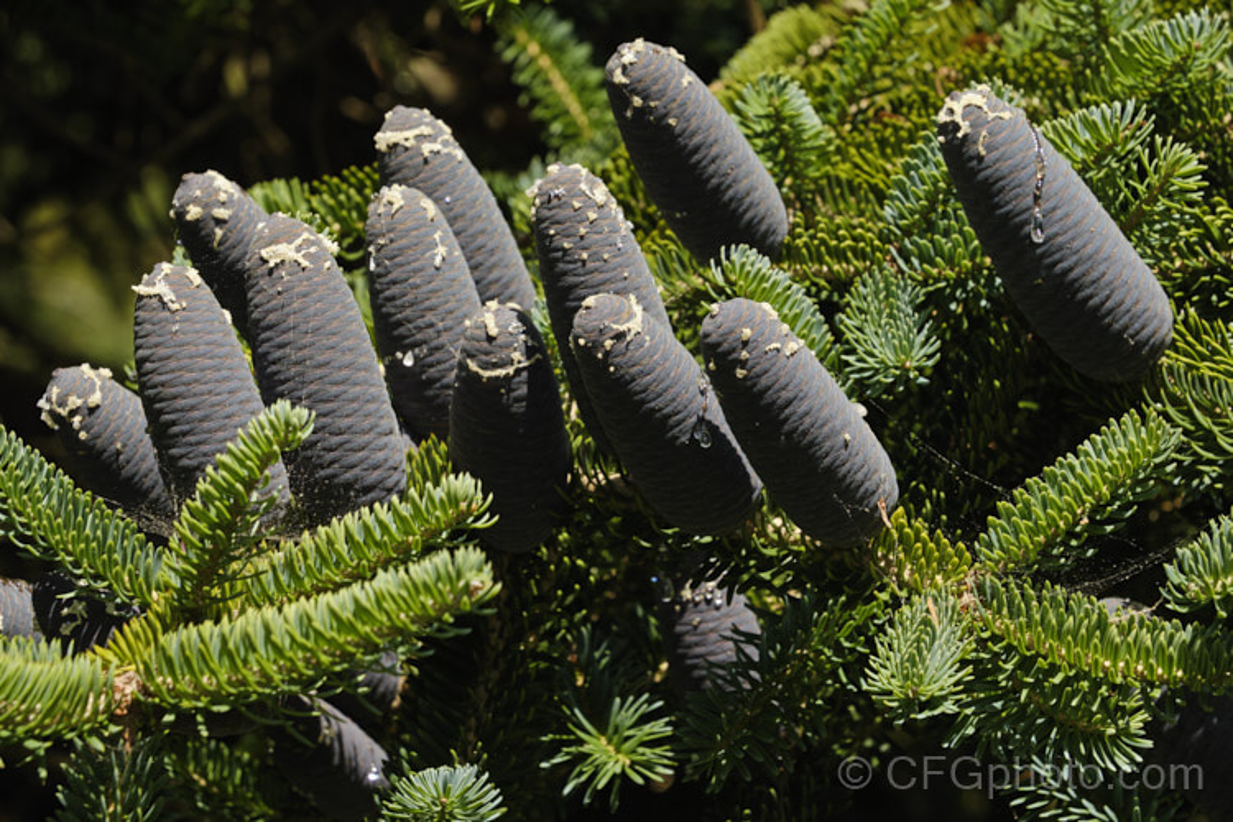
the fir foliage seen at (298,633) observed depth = 51.1 cm
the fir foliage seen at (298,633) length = 11.8 cm
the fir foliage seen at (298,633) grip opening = 2.4 cm
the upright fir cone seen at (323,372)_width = 3.8 cm
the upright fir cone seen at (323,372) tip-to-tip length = 9.8 cm
